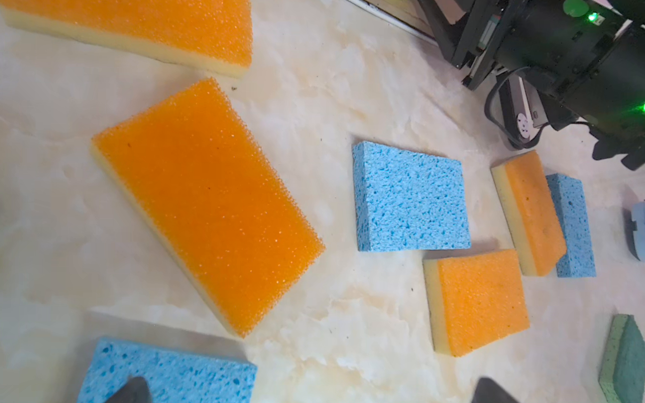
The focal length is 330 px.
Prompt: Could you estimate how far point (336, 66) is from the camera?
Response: The depth is 0.262 metres.

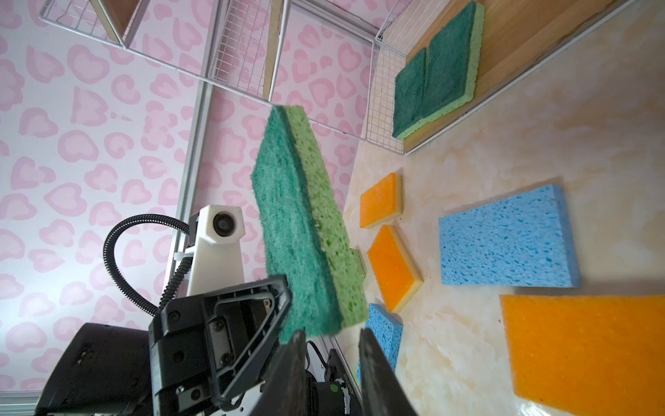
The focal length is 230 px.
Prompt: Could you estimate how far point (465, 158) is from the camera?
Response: The depth is 0.288 metres.

